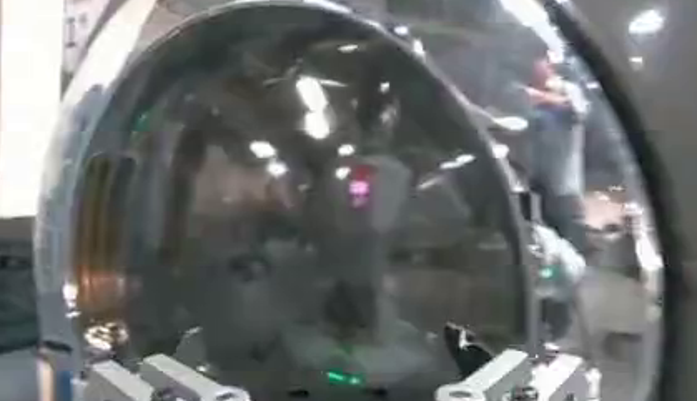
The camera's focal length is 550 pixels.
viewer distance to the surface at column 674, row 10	33.2 cm
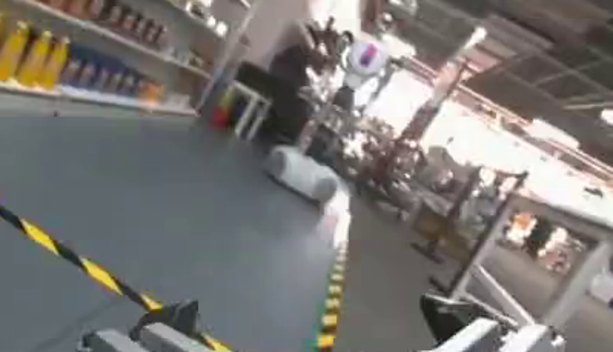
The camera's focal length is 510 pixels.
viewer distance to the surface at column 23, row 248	117.8 cm
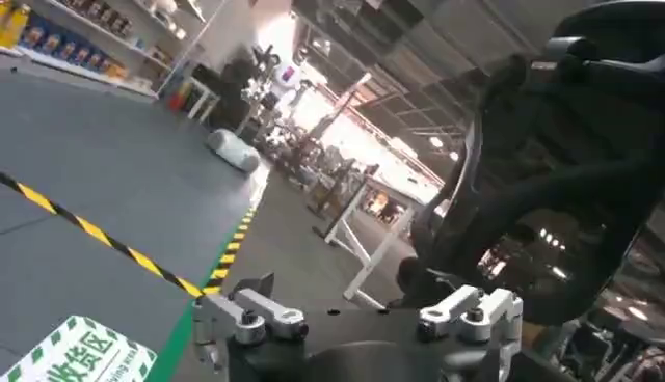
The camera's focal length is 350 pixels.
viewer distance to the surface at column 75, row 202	120.2 cm
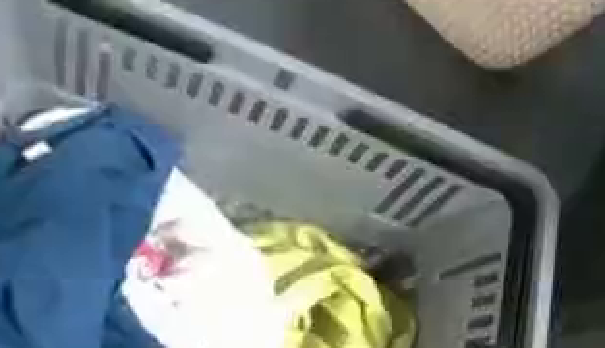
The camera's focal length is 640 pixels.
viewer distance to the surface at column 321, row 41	70.8 cm
